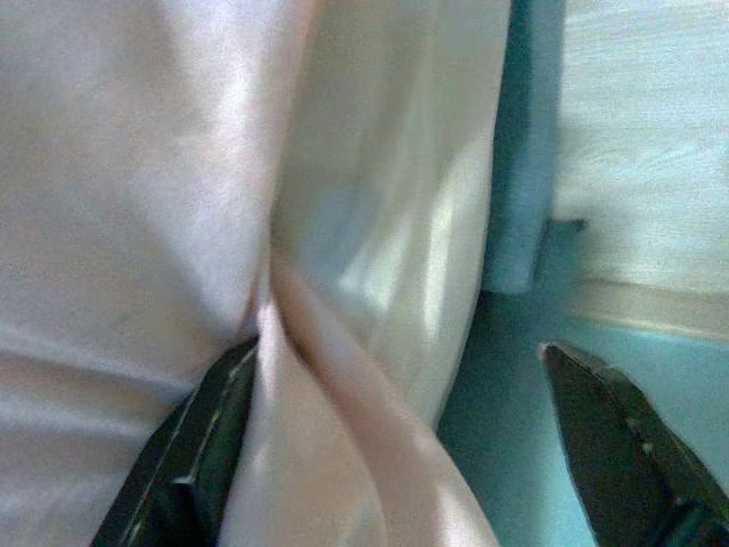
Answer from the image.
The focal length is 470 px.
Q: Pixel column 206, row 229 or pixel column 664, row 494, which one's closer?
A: pixel column 664, row 494
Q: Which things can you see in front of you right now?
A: I can see pale pink and cream fabric, some teal surfaces, a pale streaked surface and two dark gripper fingers.
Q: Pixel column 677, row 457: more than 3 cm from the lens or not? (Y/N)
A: Y
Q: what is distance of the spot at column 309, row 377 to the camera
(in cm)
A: 10.0 cm
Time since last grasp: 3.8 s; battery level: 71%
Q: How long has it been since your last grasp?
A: It has been 3.8 seconds since my last grasp.
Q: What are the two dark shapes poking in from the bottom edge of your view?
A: Your gripper's fingers
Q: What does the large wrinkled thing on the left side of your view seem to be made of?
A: It seems to be made of soft, smooth fabric.
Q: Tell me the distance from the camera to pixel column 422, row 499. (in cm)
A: 10.9 cm
